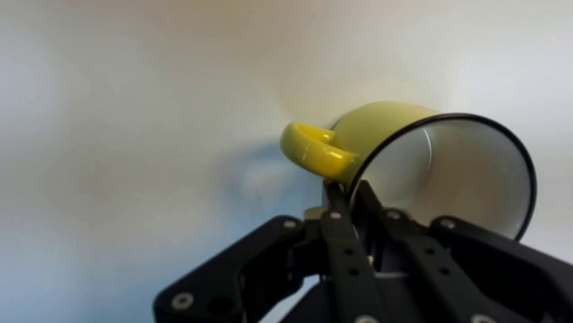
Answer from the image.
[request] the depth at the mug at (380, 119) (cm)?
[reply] 17.5
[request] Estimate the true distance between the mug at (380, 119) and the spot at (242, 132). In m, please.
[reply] 0.094
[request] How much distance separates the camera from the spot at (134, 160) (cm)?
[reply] 22.3
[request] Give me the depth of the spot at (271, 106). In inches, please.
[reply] 8.6
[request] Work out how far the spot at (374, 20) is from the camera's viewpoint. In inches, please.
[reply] 8.1
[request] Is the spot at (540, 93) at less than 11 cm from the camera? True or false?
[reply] false
